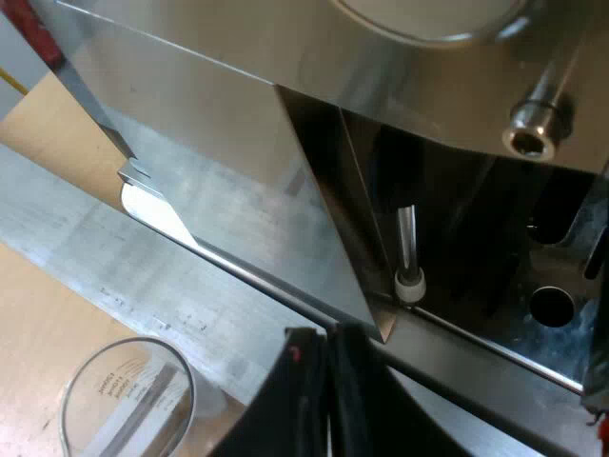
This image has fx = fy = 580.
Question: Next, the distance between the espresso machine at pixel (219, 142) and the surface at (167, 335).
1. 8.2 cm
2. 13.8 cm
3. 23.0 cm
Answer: 2

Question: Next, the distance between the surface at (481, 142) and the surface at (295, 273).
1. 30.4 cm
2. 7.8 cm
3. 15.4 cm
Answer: 3

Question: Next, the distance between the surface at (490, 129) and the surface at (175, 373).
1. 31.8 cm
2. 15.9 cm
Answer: 2

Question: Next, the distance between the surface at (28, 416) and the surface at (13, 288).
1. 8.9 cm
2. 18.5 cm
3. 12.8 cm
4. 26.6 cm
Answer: 1

